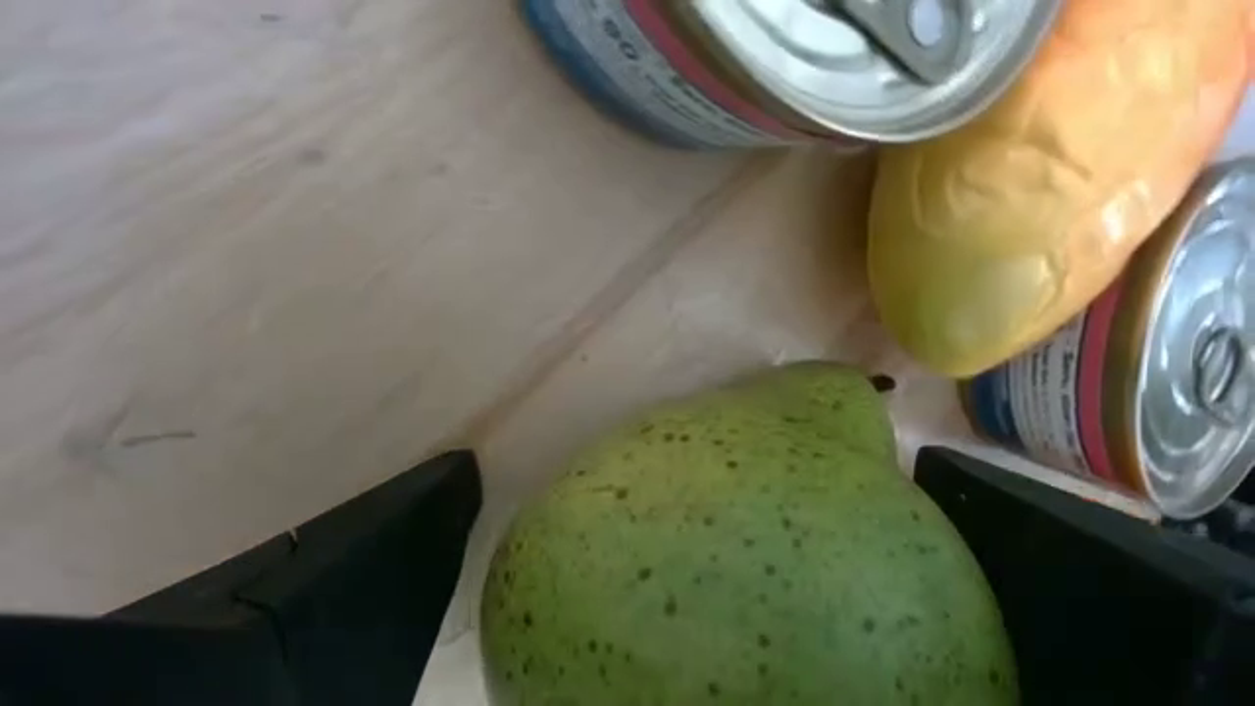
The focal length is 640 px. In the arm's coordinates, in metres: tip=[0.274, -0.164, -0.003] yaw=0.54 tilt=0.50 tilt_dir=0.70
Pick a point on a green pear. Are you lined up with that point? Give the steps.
Green pear: at (736, 540)
Spot straight below the gripper: (691, 471)
Gap right in the image ≈ -0.017 m (as if seen from straight overhead; perspective puts the point's pixel right of the landing spot)
Gap up in the image ≈ 0.010 m (as if seen from straight overhead; perspective puts the point's pixel below the landing spot)
Image right, in the arm's axes = (cos(yaw), sin(yaw)) = (cos(0.54), sin(0.54)) = (0.858, 0.514)
Image up, in the arm's axes = (-sin(yaw), cos(yaw)) = (-0.514, 0.858)
Move = gap right * image right + gap up * image up = -0.017 * (0.858, 0.514) + 0.010 * (-0.514, 0.858) = (-0.020, 0.000) m
Target = tip + move = (0.274, -0.164) + (-0.020, 0.000) = (0.254, -0.164) m
Length of the move = sqrt((-0.020)^2 + 0.000^2) = 0.02000 m
Lined up (within 0.02 m)? 0.02000 >= 0.02, so no
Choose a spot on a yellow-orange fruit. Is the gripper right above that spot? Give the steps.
Yellow-orange fruit: at (1050, 197)
Spot straight below the gripper: (691, 471)
Gap right in the image ≈ 0.054 m
Gap up in the image ≈ 0.046 m
Image right, in the arm's axes = (cos(yaw), sin(yaw)) = (cos(0.54), sin(0.54)) = (0.858, 0.514)
Image up, in the arm's axes = (-sin(yaw), cos(yaw)) = (-0.514, 0.858)
Move = gap right * image right + gap up * image up = 0.054 * (0.858, 0.514) + 0.046 * (-0.514, 0.858) = (0.023, 0.067) m
Target = tip + move = (0.274, -0.164) + (0.023, 0.067) = (0.297, -0.097) m
Length of the move = sqrt(0.023^2 + 0.067^2) = 0.071 m
Lined up (within 0.02 m)? 0.071 >= 0.02, so no
